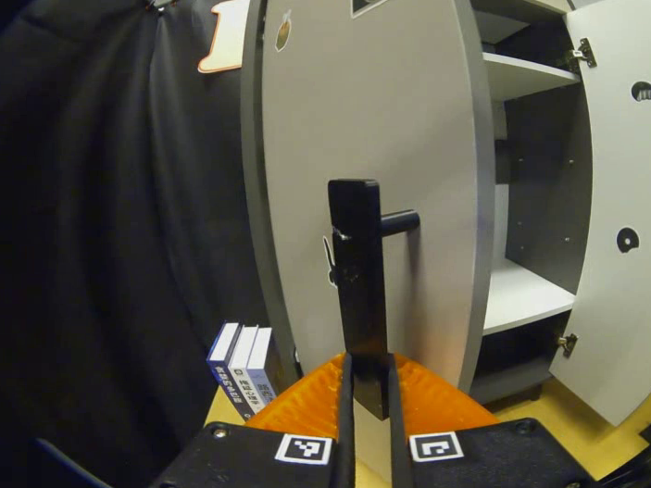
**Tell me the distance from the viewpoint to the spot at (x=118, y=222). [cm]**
59.4 centimeters

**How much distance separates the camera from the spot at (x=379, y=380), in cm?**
10.4 centimeters

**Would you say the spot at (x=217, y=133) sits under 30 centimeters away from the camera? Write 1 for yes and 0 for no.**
0

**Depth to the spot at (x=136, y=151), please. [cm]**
57.1 centimeters

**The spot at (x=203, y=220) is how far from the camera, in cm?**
61.3 centimeters

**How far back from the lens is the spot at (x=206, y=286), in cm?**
64.9 centimeters

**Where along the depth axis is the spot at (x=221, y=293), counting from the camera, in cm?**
65.1 centimeters

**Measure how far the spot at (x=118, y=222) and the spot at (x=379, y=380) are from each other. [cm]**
72.8 centimeters

